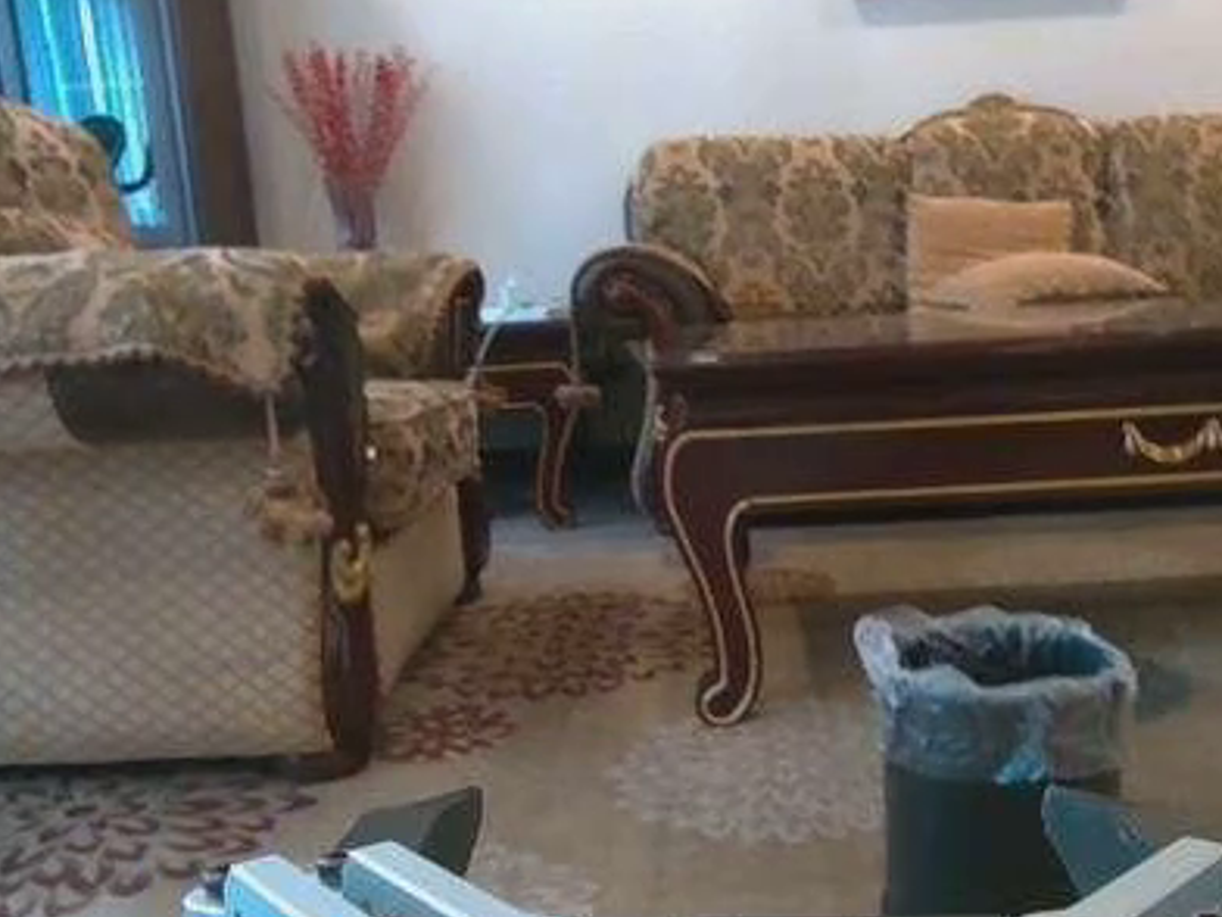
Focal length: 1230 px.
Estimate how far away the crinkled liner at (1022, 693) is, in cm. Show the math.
Physical size: about 22.4 cm
Opposite edges: (874, 693), (1136, 693)
Apparent size = 1136 - 874 = 262 px
Depth = focal length * physical size / apparent size = 1230 * 22.4 / 262 = 105.2 cm
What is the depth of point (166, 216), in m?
3.262
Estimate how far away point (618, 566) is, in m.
2.629
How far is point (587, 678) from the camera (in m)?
1.936
